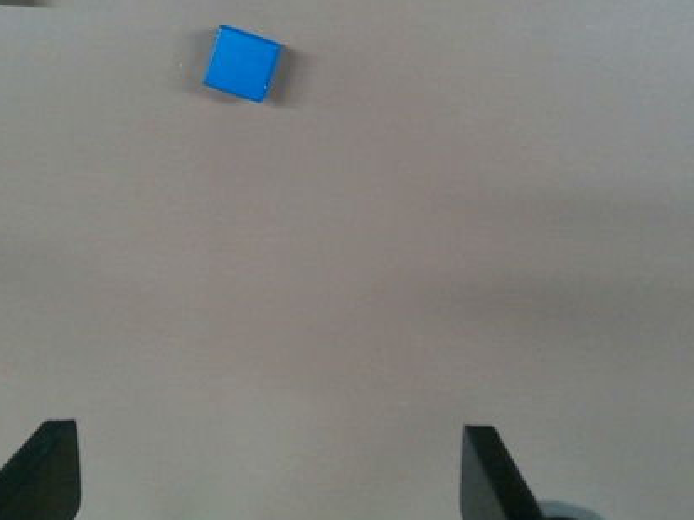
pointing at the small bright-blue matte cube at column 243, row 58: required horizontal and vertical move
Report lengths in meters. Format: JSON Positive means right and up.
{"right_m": -0.047, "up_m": 0.133}
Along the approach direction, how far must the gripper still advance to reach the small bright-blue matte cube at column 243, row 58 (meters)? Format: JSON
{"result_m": 0.371}
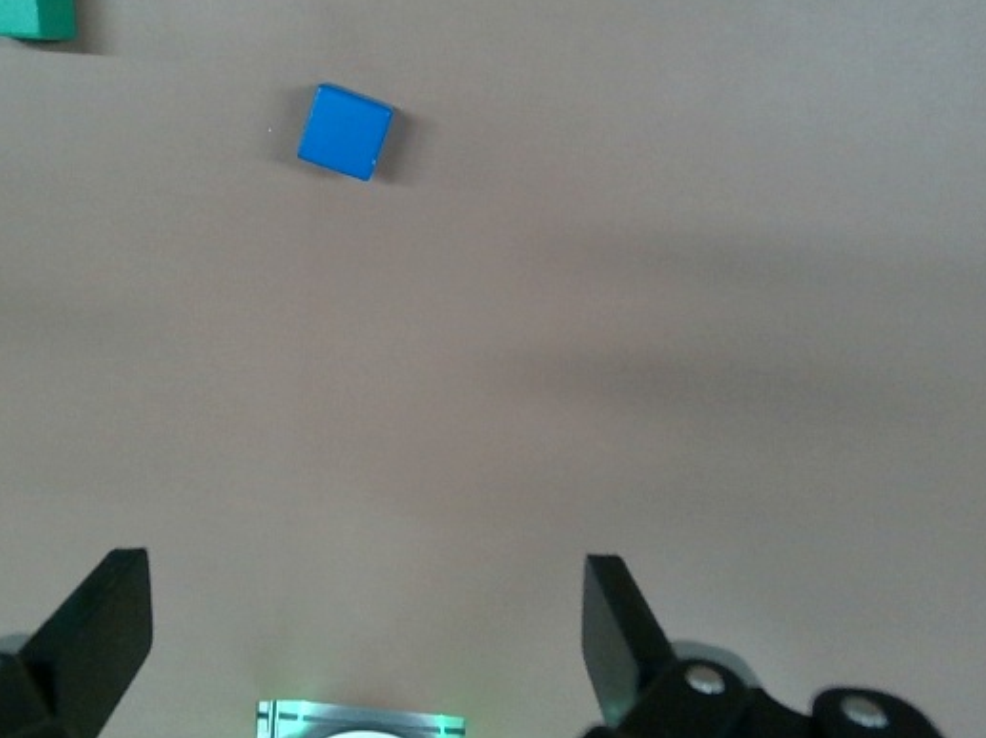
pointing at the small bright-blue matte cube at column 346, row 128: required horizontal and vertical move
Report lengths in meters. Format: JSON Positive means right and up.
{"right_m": -0.036, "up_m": 0.134}
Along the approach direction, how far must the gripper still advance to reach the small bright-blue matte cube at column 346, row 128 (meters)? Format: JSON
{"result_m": 0.328}
